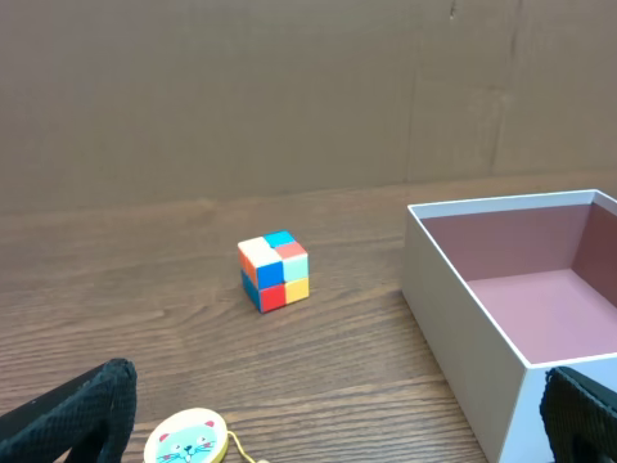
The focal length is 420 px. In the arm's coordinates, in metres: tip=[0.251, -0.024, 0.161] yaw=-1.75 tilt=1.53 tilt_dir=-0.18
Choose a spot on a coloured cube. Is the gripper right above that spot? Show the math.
Coloured cube: pixel (274, 272)
Spot straight below the gripper: below the picture
Offset right in the picture ~ -0.057 m
Offset up in the picture ~ 0.237 m
Picture right, in the arm's axes = (cos(yaw), sin(yaw)) = (cos(-1.75), sin(-1.75)) = (-0.178, -0.984)
Picture up, in the arm's axes = (-sin(yaw), cos(yaw)) = (0.984, -0.178)
Move = offset right * picture right + offset up * picture up = -0.057 * (-0.178, -0.984) + 0.237 * (0.984, -0.178) = (0.243, 0.014) m
New position = tip + move = (0.251, -0.024) + (0.243, 0.014) = (0.494, -0.010) m
Length of the move = sqrt(0.243**2 + 0.014**2) = 0.243 m
Lined up (within 0.02 m)? 0.243 >= 0.02, so no
